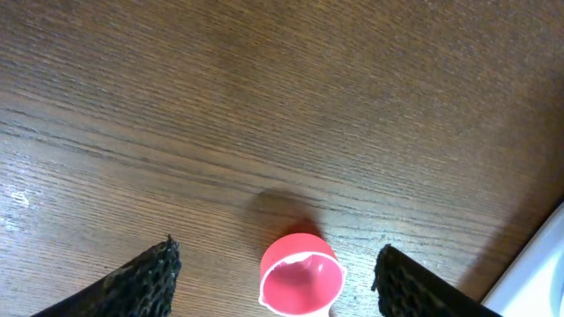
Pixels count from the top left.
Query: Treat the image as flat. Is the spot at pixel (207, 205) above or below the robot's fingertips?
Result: The spot at pixel (207, 205) appears above the robot's fingertips in the image.
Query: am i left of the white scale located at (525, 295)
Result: Yes.
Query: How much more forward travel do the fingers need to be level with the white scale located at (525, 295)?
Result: The white scale located at (525, 295): 5.0 cm.
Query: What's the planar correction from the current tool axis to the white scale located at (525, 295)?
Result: Shift 15.1 cm to the right and 8.1 cm down.
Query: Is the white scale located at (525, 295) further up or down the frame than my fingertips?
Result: In the frame, the white scale located at (525, 295) appears further down.
